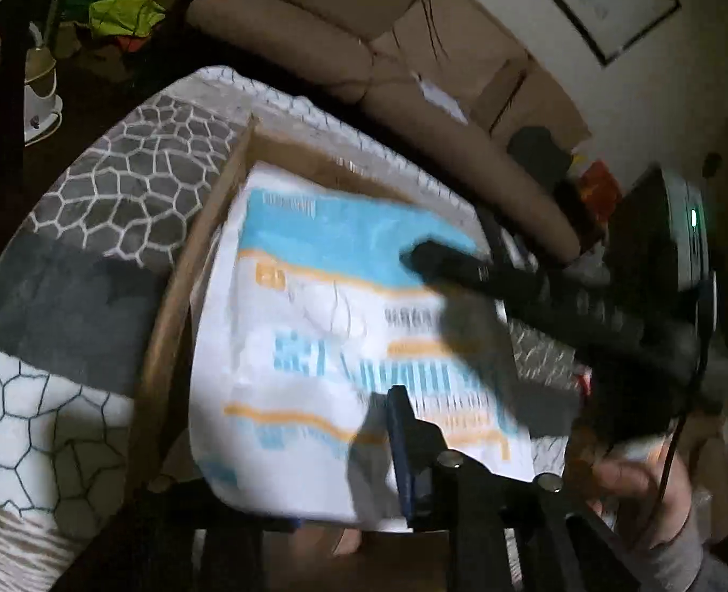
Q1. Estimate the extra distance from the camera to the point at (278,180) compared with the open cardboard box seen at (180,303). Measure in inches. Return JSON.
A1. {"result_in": 3.2}

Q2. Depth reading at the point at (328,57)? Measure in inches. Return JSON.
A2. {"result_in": 29.0}

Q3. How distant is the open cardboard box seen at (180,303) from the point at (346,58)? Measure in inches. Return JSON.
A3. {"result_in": 38.3}

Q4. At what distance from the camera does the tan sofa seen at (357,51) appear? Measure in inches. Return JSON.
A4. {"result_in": 34.6}

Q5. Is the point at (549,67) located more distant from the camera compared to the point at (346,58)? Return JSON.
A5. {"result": true}

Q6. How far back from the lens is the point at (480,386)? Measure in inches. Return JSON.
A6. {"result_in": 5.6}

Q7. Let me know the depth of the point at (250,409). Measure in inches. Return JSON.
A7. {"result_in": 3.8}

